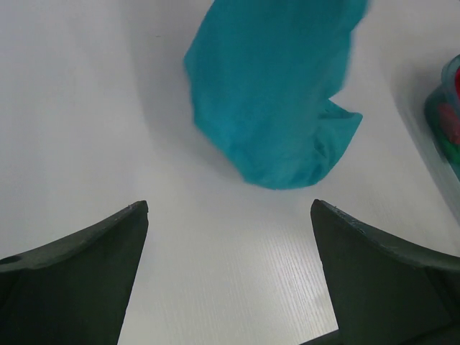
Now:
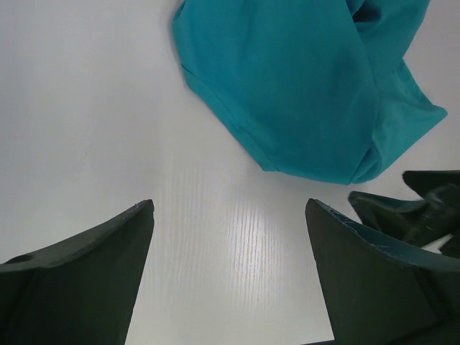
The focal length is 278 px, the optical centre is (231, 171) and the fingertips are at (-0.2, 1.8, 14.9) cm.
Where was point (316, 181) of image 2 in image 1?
[285, 188]
